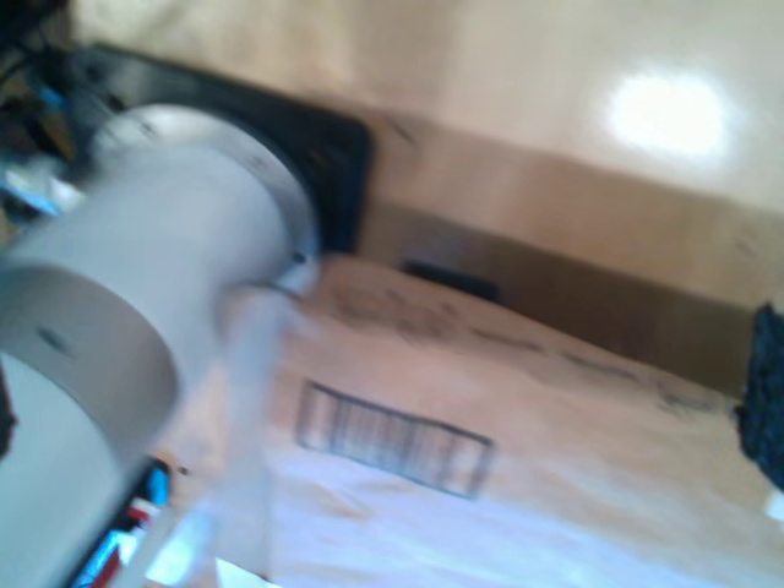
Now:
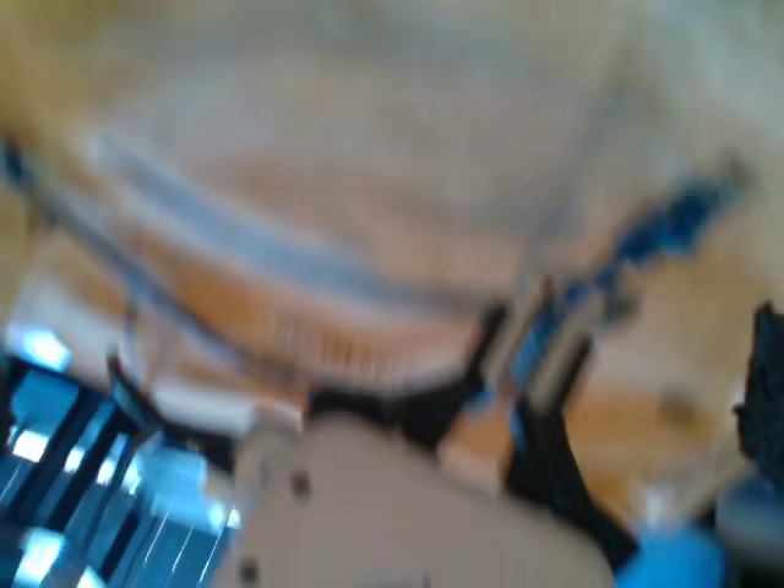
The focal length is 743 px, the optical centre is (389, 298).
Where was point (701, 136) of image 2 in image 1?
out of view
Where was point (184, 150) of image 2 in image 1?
out of view
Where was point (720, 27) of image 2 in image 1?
out of view
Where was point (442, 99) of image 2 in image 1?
out of view
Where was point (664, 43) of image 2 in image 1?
out of view
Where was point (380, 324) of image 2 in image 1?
out of view
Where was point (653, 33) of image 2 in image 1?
out of view
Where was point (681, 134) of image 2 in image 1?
out of view
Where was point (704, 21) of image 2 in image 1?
out of view
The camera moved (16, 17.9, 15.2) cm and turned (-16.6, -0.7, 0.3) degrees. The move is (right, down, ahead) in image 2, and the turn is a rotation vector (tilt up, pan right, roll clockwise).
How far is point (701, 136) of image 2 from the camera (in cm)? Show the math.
In image 1: out of view, so can't triangulate
Estimated depth ≈ 28.4 cm
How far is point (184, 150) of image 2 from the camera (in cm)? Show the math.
In image 1: out of view, so can't triangulate
Estimated depth ≈ 36.0 cm
